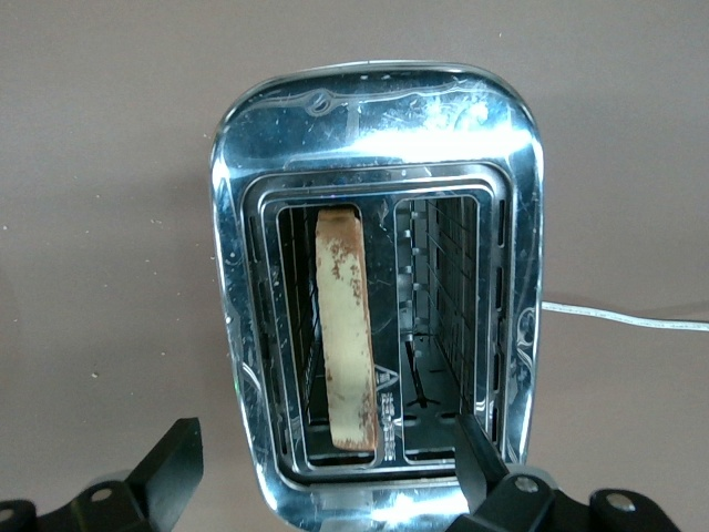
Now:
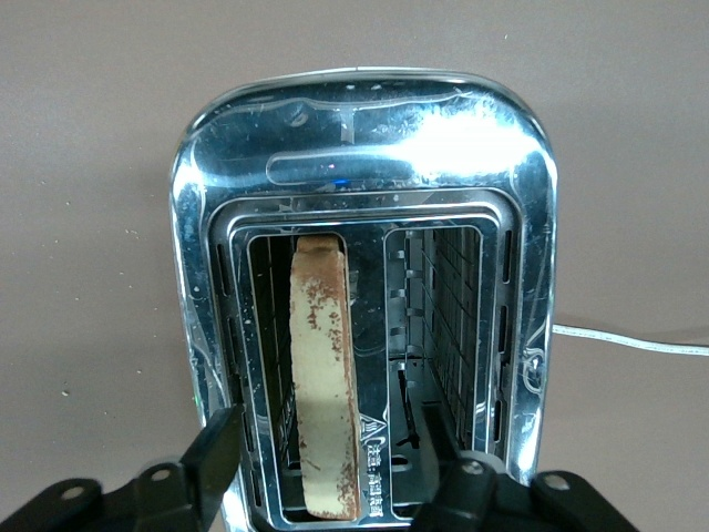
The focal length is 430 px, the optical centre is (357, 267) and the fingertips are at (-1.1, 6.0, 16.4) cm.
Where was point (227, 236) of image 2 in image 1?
[258, 209]
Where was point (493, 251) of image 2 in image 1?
[488, 216]
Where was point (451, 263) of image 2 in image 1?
[453, 239]
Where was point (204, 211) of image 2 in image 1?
[239, 186]
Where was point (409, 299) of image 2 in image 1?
[415, 275]
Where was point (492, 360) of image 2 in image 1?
[490, 317]
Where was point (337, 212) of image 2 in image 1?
[353, 186]
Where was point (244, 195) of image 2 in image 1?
[273, 172]
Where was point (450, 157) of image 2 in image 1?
[449, 136]
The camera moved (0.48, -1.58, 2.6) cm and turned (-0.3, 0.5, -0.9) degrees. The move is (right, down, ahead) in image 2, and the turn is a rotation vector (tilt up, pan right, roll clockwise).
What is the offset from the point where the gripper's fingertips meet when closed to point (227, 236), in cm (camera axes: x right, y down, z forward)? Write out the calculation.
In image 1: (258, 209)
Lens distortion: small
Without the rotation = (258, 209) rotated by (0.3, -0.5, 0.9) degrees = (255, 205)
Disparity in y = 205 − 236 = -31 px
Pixels from centre = 205 − 267 = -62 px
Depth = (focal length × move down − pixels from centre × move ahead) / disparity = (430 × (-1.58) − (-62) × 2.6) / (-31) = (-679.4 − (-161.2)) / (-31) = -518.2 / (-31) = 16.7 cm
Right of the camera = (x − centre x) × depth / focal length = (227 − 357) × 16.7 / 430 = -5.0 cm
Down from the camera = (y − centre y) × depth / focal length = (236 − 267) × 16.7 / 430 = -1.2 cm
From the fingertips = (right, down, depth) − fingertips = (-5.0, -1.2, 16.7) − (-1.1, 6.0, 16.4) = (-3.9, -7.2, 0.3) cm
Between the fingers? no
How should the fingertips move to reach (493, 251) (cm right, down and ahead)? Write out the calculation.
In image 1: (488, 216)
Lens distortion: small
Without the rotation = (488, 216) rotated by (0.3, -0.5, 0.9) degrees = (485, 216)
Disparity in y = 216 − 251 = -35 px
Pixels from centre = 216 − 267 = -51 px
Depth = (focal length × move down − pixels from centre × move ahead) / disparity = (430 × (-1.58) − (-51) × 2.6) / (-35) = (-679.4 − (-132.6)) / (-35) = -546.8 / (-35) = 15.6 cm
Right of the camera = (x − centre x) × depth / focal length = (493 − 357) × 15.6 / 430 = 4.9 cm
Down from the camera = (y − centre y) × depth / focal length = (251 − 267) × 15.6 / 430 = -0.6 cm
From the fingertips = (right, down, depth) − fingertips = (4.9, -0.6, 15.6) − (-1.1, 6.0, 16.4) = (6.0, -6.6, -0.8) cm
Between the fingers? no
